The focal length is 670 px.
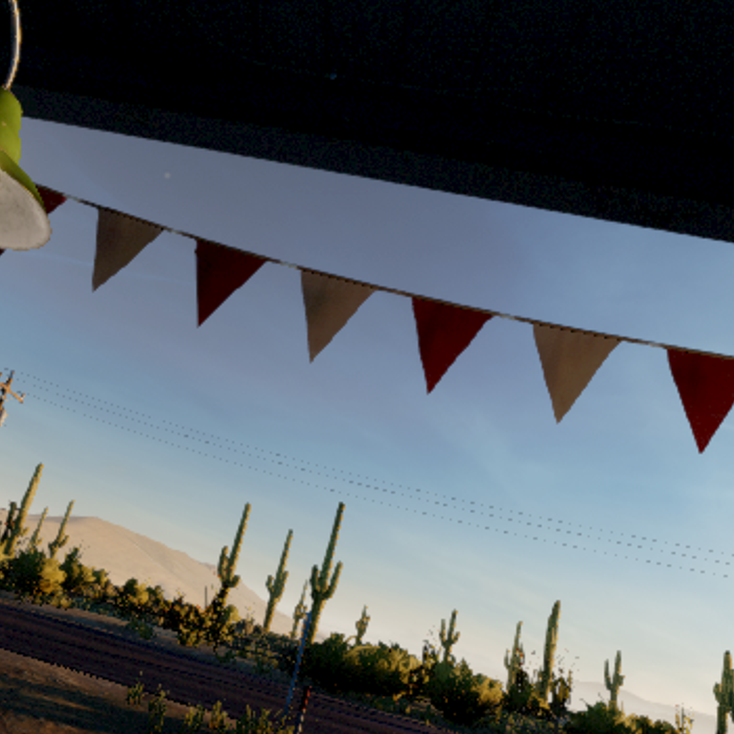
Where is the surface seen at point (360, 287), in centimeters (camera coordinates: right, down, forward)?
(-6, -33, 299)

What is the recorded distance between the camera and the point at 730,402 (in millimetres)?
2820

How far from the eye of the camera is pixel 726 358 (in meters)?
2.87

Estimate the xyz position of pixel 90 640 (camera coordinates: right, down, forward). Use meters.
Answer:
(-6.45, 6.38, 14.14)

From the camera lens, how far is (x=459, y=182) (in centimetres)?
336

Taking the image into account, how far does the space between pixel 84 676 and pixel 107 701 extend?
162 cm

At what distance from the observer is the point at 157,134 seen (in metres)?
3.40

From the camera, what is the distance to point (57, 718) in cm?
657

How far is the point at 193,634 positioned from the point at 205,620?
1111cm

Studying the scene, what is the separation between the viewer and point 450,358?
2.88m

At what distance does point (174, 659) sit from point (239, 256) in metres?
15.1

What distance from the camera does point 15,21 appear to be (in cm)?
176

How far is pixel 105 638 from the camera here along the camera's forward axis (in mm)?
15540

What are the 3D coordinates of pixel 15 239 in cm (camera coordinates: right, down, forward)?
(-103, -37, 183)

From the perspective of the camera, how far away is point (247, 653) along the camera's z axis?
21.1 m
